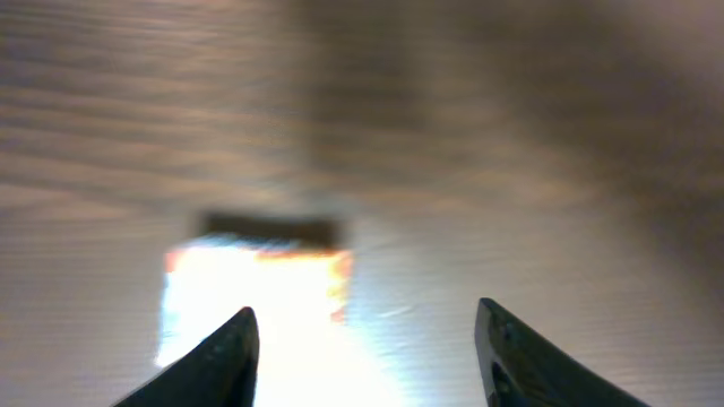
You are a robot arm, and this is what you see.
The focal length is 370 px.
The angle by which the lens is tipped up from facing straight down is 3 degrees.
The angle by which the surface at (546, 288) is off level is 0 degrees.
